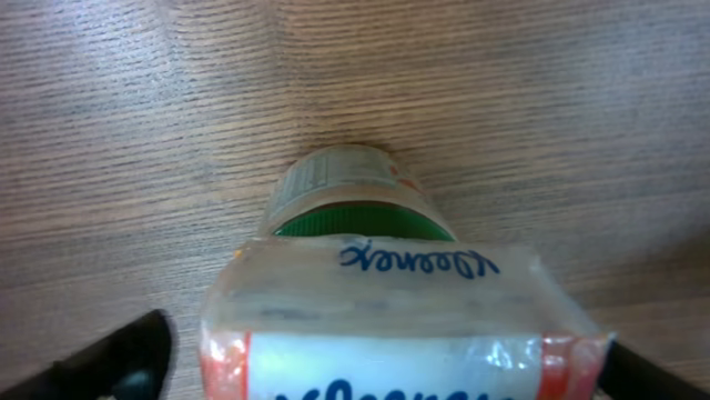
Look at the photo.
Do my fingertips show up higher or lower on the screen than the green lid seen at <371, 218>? lower
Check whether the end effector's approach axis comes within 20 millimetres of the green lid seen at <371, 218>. no
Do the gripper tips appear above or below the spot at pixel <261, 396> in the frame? above
